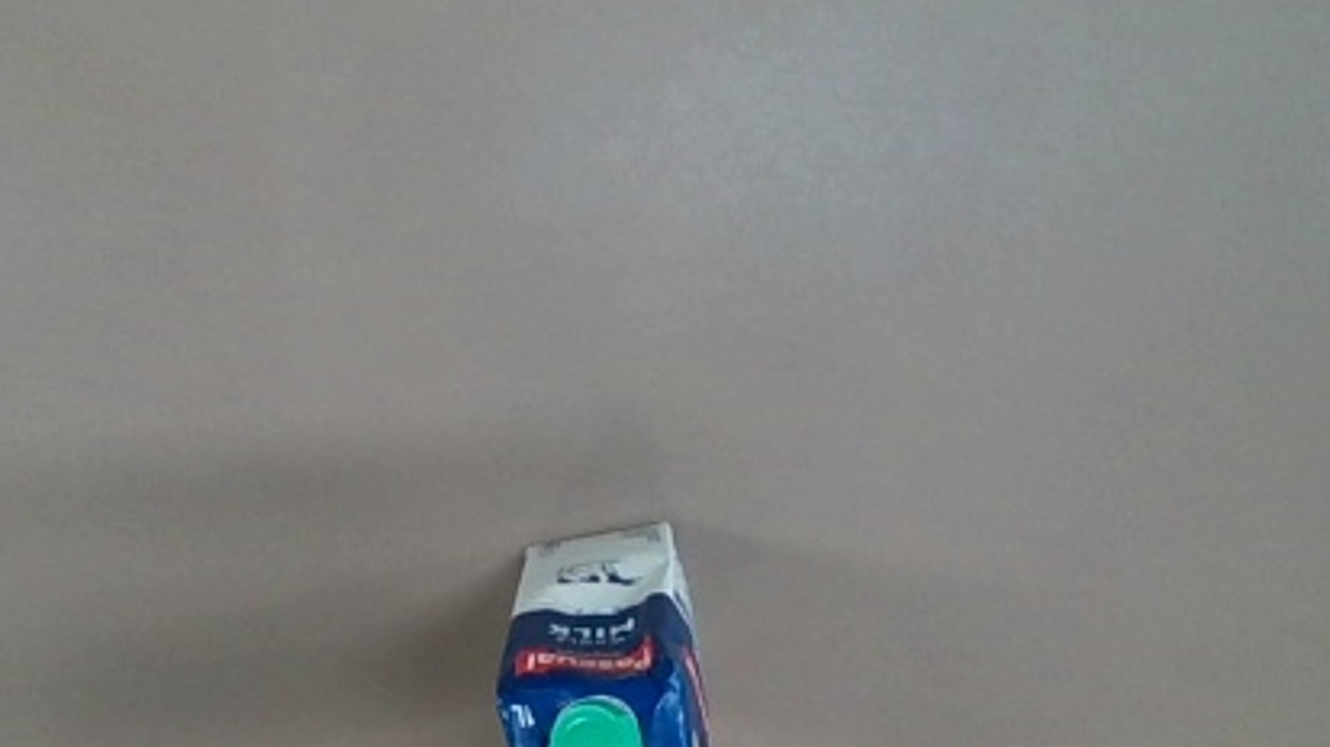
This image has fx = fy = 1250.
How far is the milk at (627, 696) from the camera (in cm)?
46.9
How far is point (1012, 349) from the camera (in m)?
0.610
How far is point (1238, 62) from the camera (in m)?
0.578
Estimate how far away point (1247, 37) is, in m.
0.575
